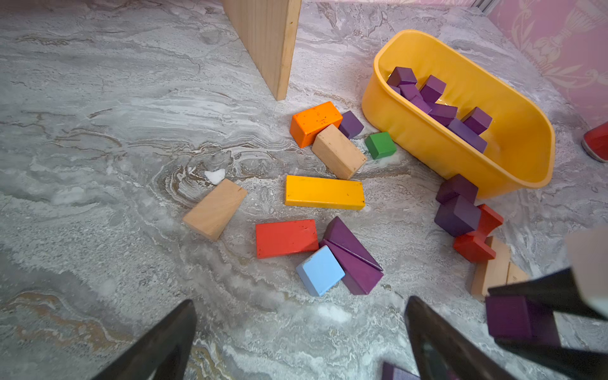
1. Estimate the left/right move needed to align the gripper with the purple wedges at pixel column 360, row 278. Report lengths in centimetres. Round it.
Right by 5 cm
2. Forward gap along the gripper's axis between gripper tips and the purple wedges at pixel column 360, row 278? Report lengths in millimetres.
74 mm
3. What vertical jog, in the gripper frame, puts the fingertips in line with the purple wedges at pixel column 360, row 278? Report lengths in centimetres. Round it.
Down by 7 cm
